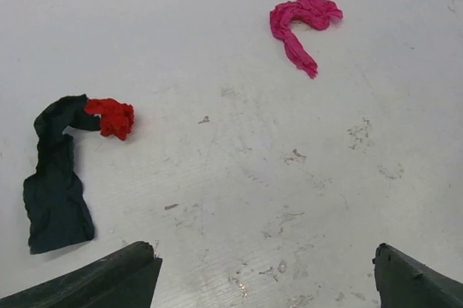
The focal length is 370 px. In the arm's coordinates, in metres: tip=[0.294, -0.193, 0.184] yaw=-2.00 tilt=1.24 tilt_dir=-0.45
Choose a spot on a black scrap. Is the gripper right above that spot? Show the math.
Black scrap: at (56, 186)
Where the gripper would land: (257, 299)
Error right in the picture ≈ -0.176 m
Error up in the picture ≈ 0.089 m
Picture right, in the arm's axes = (cos(yaw), sin(yaw)) = (cos(-2.00), sin(-2.00)) = (-0.416, -0.909)
Picture up, in the arm's axes = (-sin(yaw), cos(yaw)) = (0.909, -0.416)
Move = error right × picture right + error up × picture up = -0.176 × (-0.416, -0.909) + 0.089 × (0.909, -0.416) = (0.154, 0.123) m
Goal = tip + move = (0.294, -0.193) + (0.154, 0.123) = (0.448, -0.070) m
Distance to move = √(0.154² + 0.123²) = 0.197 m
Lined up (within 0.02 m)? 0.197 ≥ 0.02, so no
